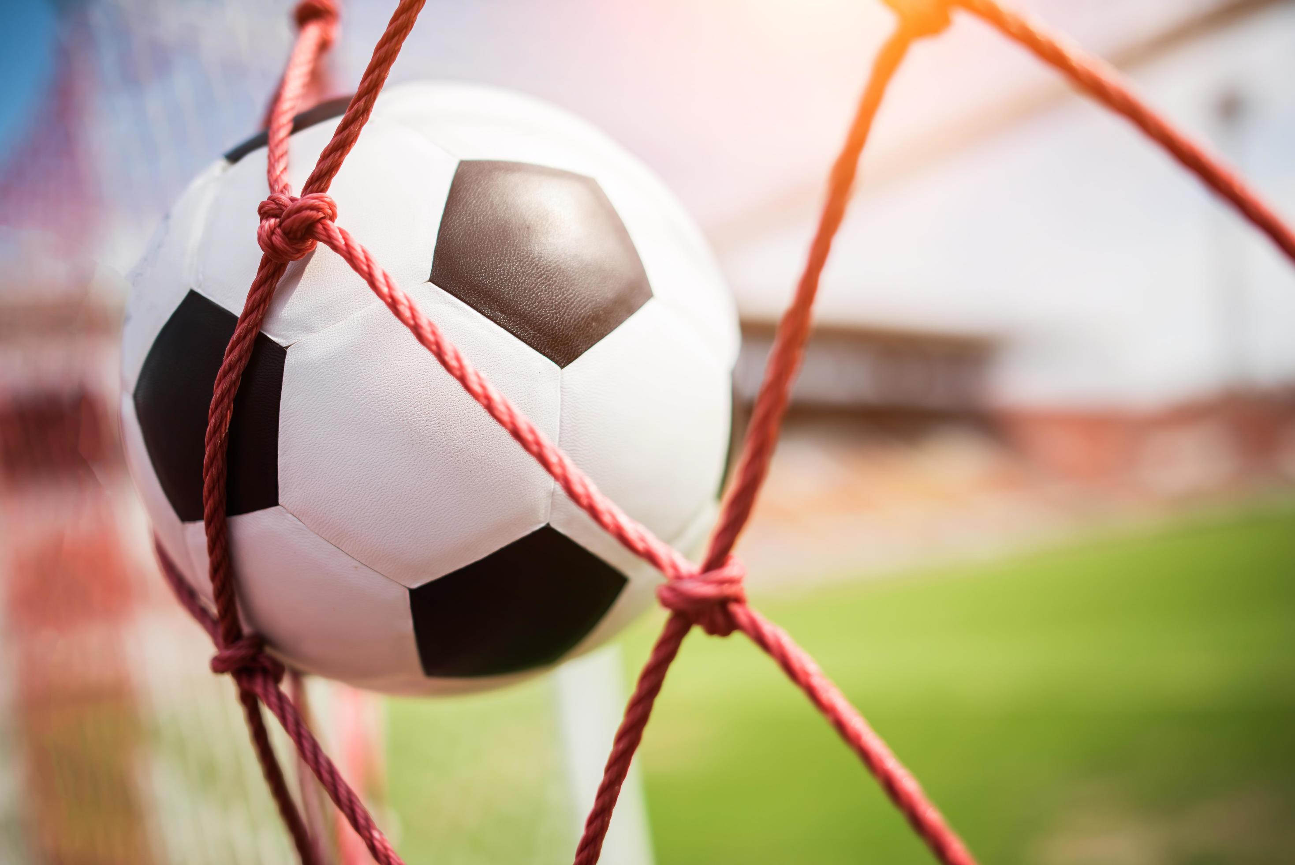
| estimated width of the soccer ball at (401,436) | 22 cm. |
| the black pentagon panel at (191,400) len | 8 cm. |
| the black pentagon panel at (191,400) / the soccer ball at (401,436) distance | 8 cm. |
